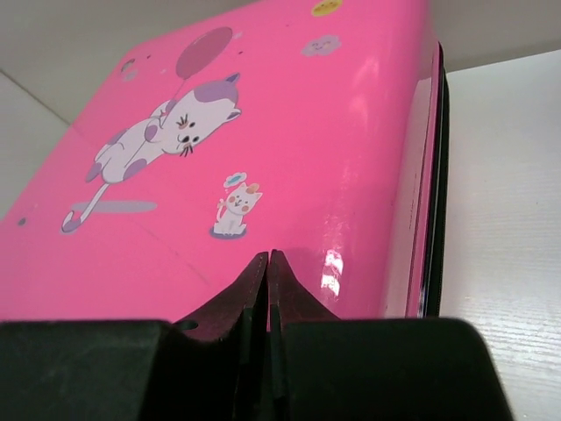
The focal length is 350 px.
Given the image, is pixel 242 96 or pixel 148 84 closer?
pixel 242 96

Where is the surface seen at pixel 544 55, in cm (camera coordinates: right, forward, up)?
(34.3, 44.7, 20.5)

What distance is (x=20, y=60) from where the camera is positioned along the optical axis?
0.74 meters

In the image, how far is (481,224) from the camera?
360mm

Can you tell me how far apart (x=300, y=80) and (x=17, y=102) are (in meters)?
0.85

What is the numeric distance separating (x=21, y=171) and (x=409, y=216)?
905mm

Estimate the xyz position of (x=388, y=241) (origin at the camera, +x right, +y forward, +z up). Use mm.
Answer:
(52, 171, -14)

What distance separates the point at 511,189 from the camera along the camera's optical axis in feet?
1.20

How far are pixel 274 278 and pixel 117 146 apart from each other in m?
0.25

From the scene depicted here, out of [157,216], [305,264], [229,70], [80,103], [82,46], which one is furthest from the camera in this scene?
[80,103]

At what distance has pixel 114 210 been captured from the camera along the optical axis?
0.818ft

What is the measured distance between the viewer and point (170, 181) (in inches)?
9.30

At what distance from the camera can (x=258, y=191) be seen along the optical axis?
196 millimetres

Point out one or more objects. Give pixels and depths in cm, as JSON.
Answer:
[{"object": "small cat sticker", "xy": [232, 210], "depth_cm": 19.7}]

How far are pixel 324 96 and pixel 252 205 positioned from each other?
0.08m

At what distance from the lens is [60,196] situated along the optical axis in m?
0.30

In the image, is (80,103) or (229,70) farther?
(80,103)

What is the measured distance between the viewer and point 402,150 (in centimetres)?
19.5
